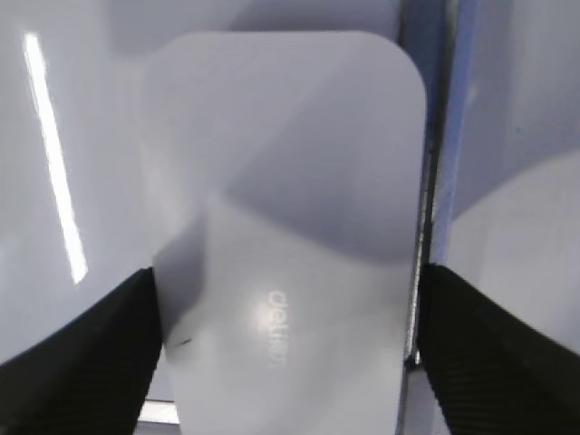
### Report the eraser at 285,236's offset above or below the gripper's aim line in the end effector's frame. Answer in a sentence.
Seen from the wrist camera, the eraser at 285,236 sits off the gripper axis vertically, at 2.3 cm up.

